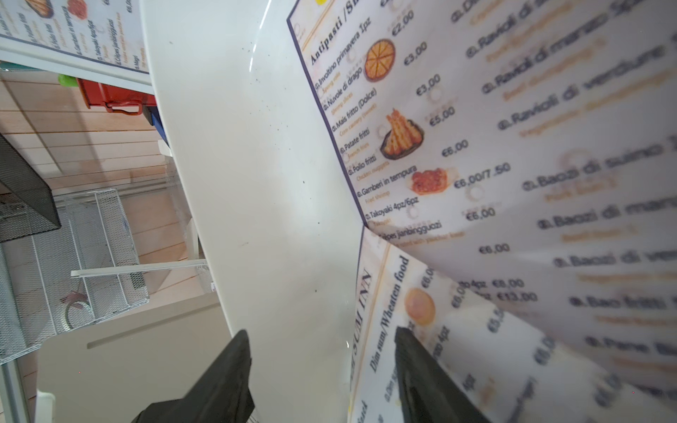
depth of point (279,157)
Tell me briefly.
In this image, the depth of point (279,157) is roughly 7 in.
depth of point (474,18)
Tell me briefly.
In this image, the depth of point (474,18) is roughly 3 in.
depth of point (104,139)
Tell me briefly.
In this image, the depth of point (104,139) is roughly 23 in.
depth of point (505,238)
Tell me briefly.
In this image, the depth of point (505,238) is roughly 3 in.
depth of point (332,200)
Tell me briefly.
In this image, the depth of point (332,200) is roughly 6 in.
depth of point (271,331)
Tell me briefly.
In this image, the depth of point (271,331) is roughly 7 in.
